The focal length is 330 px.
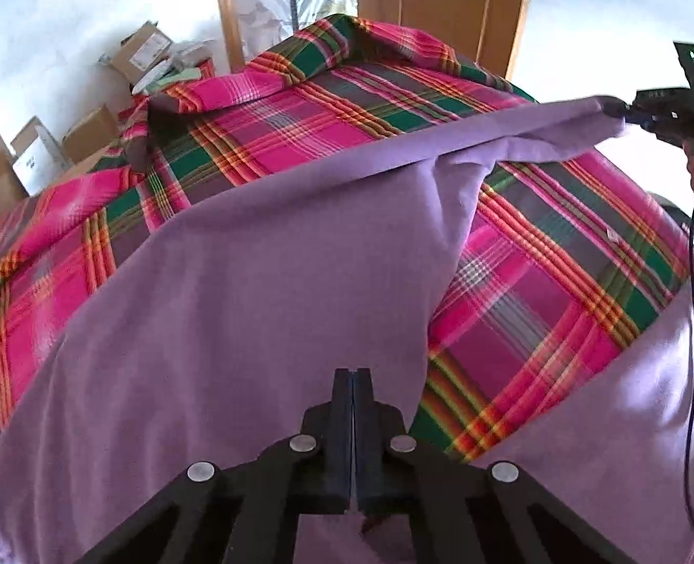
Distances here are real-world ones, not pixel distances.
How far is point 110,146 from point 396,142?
0.329 metres

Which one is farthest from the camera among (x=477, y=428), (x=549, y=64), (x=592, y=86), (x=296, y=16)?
(x=296, y=16)

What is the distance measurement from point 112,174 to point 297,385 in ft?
0.917

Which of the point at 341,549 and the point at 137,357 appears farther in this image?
the point at 137,357

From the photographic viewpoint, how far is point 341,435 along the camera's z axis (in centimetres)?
7.9

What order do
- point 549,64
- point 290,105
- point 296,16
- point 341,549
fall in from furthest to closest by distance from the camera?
point 296,16 → point 549,64 → point 290,105 → point 341,549

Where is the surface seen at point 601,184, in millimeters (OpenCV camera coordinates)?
(261, -103, 251)

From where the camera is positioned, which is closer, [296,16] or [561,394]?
[561,394]

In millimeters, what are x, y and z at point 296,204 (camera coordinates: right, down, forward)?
(-33, -50, 205)

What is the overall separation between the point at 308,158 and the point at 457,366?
194mm

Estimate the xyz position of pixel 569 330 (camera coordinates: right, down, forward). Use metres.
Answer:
(0.138, 0.029, 0.168)

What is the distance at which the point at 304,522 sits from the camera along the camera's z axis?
0.112 meters

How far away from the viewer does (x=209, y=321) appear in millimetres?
165

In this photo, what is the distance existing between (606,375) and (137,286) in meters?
0.288

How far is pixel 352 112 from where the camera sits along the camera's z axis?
0.301 m

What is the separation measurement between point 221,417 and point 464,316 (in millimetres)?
139

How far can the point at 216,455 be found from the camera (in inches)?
5.00

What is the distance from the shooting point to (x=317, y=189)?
208 millimetres

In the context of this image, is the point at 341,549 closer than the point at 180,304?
Yes

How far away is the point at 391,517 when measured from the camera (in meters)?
0.112

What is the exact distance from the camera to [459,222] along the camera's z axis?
0.204 m

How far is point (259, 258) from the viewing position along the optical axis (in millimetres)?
186
